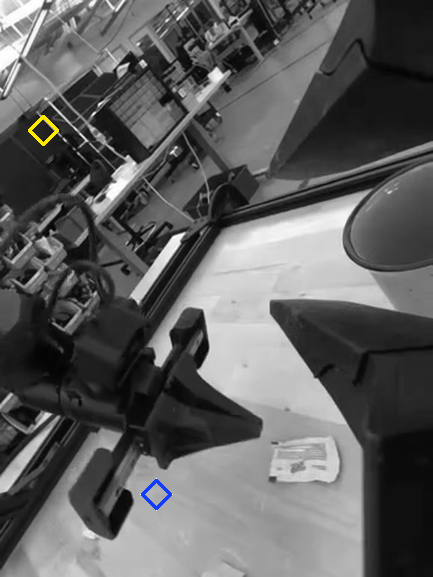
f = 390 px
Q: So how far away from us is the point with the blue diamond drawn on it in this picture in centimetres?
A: 38.0cm
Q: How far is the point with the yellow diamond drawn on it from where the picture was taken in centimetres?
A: 401.7cm
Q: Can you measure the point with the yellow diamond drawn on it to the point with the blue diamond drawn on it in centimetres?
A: 444.1cm
